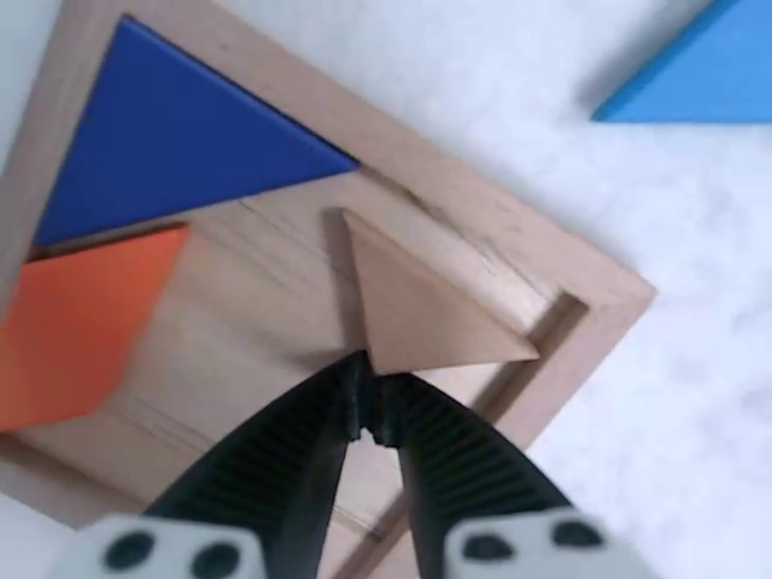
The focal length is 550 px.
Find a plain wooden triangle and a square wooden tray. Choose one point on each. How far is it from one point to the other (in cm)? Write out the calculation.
Plain wooden triangle: at (422, 308), depth ≈ 11.6 cm
Square wooden tray: at (483, 211), depth ≈ 10.5 cm
Offset across the image ≈ 2.2 cm
Depth offset = 11.6 − 10.5 = 1.1 cm
Straight-line distance = √(offset across the image² + depth offset²) = √(2.2² + 1.1²) = 2.5 cm
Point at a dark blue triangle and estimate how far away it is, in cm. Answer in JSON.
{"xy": [169, 133], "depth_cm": 10.3}
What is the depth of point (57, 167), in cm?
10.5
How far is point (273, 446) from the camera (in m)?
0.10
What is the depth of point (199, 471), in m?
0.09
